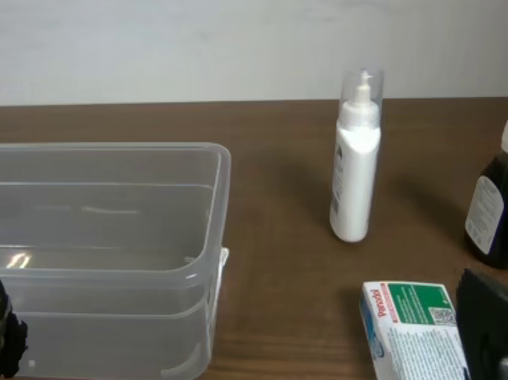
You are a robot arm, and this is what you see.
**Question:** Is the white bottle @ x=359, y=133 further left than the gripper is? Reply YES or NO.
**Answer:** NO

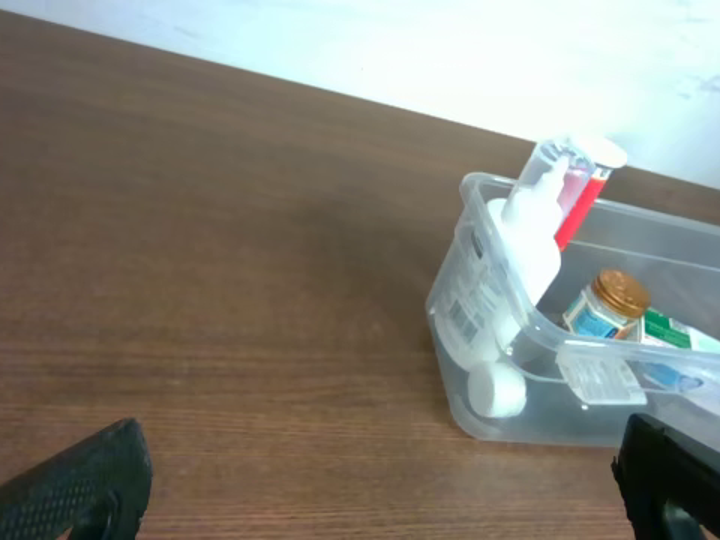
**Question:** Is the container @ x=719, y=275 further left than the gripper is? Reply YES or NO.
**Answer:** NO

